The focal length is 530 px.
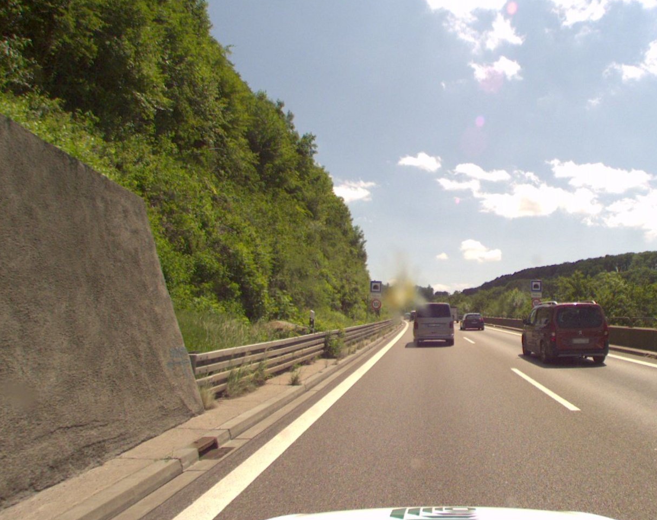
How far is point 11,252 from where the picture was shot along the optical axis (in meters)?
5.24

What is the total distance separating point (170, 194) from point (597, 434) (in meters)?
15.1

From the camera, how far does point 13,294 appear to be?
16.8 feet

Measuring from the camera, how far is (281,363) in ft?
39.3

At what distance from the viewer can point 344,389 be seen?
10.4 meters

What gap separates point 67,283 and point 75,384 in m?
1.04

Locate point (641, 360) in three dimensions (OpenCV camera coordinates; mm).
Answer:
(9221, 2879, 13904)

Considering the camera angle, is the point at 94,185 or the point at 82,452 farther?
the point at 94,185

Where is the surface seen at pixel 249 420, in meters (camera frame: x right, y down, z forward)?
(-1.00, 2.16, 7.28)

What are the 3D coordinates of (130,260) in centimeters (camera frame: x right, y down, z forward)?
(-238, 3, 720)

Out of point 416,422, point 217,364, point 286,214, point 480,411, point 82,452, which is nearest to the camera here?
point 82,452

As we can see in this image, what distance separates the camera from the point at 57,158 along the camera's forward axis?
6379 mm

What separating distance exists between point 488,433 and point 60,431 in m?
4.43

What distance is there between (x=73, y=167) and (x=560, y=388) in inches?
337

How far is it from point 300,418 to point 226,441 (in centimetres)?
142

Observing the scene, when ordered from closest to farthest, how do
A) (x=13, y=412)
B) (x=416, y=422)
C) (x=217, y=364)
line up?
(x=13, y=412)
(x=416, y=422)
(x=217, y=364)

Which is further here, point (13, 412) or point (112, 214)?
point (112, 214)

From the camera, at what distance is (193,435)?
6.37 metres

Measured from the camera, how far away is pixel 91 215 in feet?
22.0

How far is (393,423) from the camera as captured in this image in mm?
6906

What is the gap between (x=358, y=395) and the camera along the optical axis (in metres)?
9.49

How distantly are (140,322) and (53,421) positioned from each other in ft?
6.58

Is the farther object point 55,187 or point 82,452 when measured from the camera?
point 55,187
